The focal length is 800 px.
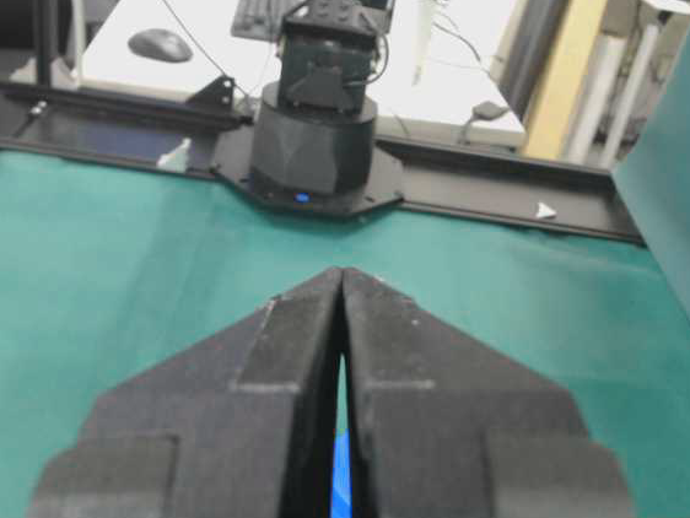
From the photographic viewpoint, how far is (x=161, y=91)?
0.98 m

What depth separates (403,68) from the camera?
1.22 m

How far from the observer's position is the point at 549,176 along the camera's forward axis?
876 millimetres

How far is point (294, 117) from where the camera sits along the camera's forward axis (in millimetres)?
655

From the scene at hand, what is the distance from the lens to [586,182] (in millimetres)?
880
